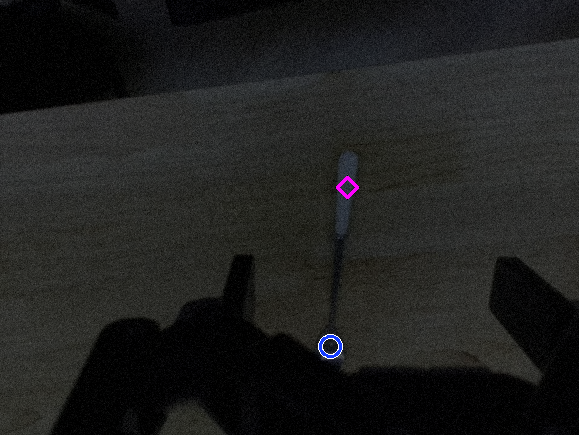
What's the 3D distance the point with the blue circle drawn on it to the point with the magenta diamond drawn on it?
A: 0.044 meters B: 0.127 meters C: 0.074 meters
B

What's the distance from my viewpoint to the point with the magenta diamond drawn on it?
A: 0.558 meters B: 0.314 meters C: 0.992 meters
B

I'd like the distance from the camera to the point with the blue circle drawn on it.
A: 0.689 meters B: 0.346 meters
B

